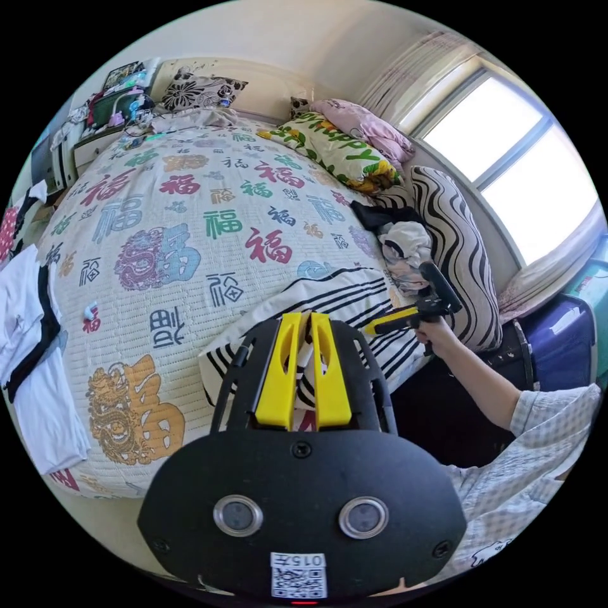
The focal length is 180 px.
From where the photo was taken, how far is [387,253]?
0.69 m

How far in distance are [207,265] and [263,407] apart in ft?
1.21

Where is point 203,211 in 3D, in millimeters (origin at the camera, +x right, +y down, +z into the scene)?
(-286, -271, 395)

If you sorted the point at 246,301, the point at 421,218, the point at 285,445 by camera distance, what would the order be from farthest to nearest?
the point at 421,218, the point at 246,301, the point at 285,445

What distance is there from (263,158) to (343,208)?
18.82 inches

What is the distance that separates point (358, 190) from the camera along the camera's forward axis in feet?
3.20

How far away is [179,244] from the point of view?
32.8 centimetres

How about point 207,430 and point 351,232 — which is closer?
point 207,430

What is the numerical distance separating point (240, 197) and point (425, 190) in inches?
36.44

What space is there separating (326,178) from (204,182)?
689 millimetres

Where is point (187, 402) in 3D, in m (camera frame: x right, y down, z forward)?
(-0.199, 0.153, 0.230)

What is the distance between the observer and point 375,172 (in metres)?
0.85

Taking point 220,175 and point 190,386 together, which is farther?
point 220,175

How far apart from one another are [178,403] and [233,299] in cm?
22.1

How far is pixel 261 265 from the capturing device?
0.40 m

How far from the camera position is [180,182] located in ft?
1.31

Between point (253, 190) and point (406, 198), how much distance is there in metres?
0.97

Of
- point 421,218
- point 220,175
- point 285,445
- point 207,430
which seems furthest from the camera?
point 421,218

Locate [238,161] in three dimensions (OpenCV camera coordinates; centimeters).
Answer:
(-29.8, -63.7, 57.1)

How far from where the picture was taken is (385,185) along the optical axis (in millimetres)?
1011

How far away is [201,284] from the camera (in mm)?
320

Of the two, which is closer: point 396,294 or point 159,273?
point 159,273

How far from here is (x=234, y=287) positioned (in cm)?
35.0
